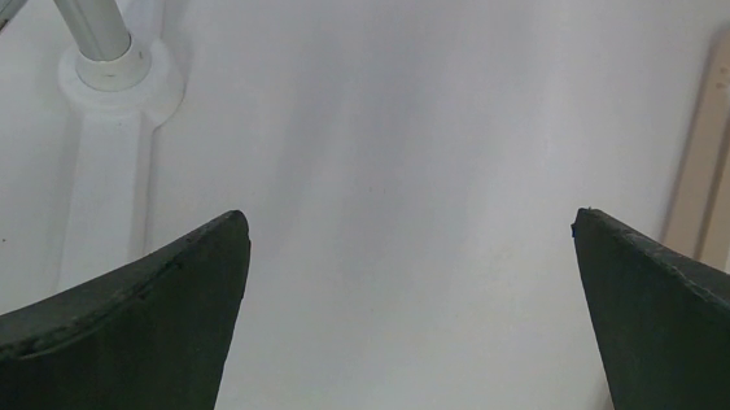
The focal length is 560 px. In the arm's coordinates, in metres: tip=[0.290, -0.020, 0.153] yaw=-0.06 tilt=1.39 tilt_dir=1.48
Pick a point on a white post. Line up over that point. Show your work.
White post: pixel (117, 81)
Going straight down, the gripper lands at: (367, 338)
Gap right in the picture: about -0.141 m
Gap up in the picture: about 0.123 m
Picture right, in the arm's axes = (cos(yaw), sin(yaw)) = (cos(-0.06), sin(-0.06)) = (0.998, -0.060)
Picture up, in the arm's axes = (-sin(yaw), cos(yaw)) = (0.060, 0.998)
Move = gap right * picture right + gap up * picture up = -0.141 * (0.998, -0.060) + 0.123 * (0.060, 0.998) = (-0.133, 0.131) m
New position = tip + move = (0.290, -0.020) + (-0.133, 0.131) = (0.157, 0.111) m
Length of the move = sqrt((-0.133)^2 + 0.131^2) = 0.187 m
Lined up before moving (within 0.02 m)? 0.187 >= 0.02, so no
